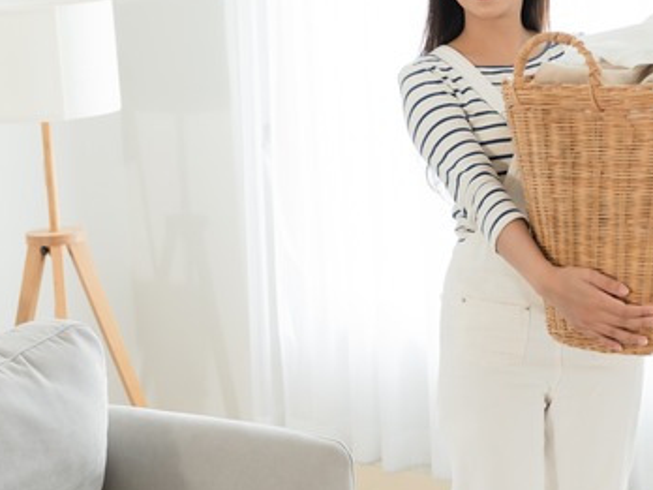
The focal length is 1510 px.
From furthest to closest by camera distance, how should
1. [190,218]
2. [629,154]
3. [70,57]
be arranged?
1. [190,218]
2. [70,57]
3. [629,154]

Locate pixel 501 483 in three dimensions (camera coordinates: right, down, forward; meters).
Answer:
(0.27, 0.37, 2.37)

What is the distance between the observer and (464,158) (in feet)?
7.57

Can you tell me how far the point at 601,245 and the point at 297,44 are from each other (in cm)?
205

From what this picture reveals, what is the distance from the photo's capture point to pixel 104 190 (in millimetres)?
4523

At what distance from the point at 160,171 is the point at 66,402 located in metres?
2.20

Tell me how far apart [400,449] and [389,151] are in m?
0.80

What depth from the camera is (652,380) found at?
142 inches

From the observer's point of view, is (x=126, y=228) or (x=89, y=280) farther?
(x=126, y=228)

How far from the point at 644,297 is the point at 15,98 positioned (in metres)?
1.89

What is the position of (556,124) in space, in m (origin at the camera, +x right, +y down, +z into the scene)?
(0.31, -0.16, 2.09)

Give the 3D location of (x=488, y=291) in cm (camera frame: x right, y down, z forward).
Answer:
(25, 7, 236)

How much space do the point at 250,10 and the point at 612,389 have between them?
6.63 ft

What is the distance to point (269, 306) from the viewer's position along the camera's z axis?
4.22 metres

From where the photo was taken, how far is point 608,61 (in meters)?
2.12

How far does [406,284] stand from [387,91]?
19.8 inches

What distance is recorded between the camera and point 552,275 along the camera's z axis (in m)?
2.16

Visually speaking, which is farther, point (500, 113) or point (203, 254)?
point (203, 254)

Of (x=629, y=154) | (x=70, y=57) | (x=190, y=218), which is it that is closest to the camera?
(x=629, y=154)

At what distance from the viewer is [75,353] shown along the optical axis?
2.40 m

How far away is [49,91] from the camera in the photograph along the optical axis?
3.54 m

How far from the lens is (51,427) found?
89.7 inches

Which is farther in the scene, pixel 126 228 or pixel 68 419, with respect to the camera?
pixel 126 228
